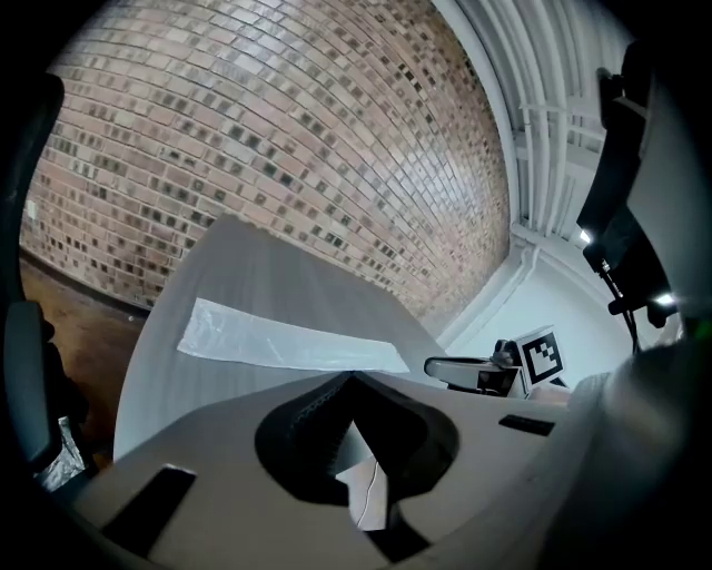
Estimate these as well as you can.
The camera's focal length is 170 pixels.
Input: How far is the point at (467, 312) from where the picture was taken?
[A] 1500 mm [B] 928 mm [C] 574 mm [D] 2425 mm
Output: D
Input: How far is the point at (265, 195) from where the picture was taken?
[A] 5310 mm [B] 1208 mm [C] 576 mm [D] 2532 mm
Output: C
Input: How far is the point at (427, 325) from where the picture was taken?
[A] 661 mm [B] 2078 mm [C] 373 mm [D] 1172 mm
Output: B
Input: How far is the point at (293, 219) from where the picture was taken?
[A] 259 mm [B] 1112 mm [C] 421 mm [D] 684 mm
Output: D
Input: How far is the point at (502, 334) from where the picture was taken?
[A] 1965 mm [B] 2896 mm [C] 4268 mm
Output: A
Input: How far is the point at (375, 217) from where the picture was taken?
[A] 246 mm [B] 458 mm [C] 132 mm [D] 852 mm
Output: D
